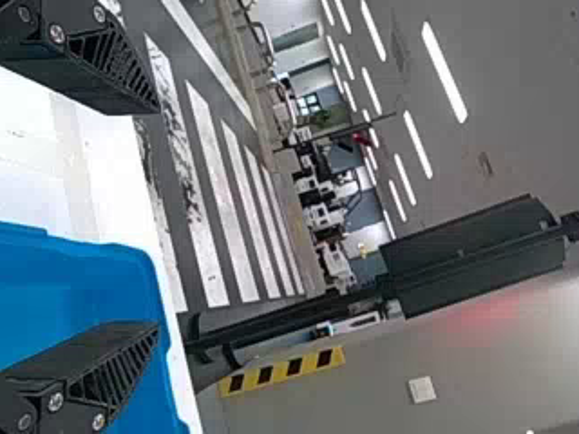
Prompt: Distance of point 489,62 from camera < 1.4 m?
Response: no

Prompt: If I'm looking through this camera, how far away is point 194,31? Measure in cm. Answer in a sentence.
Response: Point 194,31 sits 493.5 cm from the camera.

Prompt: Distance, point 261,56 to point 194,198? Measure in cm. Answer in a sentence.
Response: As the crow flies, point 261,56 to point 194,198 is 561.3 cm.

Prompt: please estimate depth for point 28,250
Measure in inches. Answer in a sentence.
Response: In this image, the depth of point 28,250 is roughly 12.9 in.

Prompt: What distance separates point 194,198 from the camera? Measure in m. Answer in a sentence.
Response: Along the camera's viewing axis, point 194,198 is 3.089 m out.

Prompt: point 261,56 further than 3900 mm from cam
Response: yes

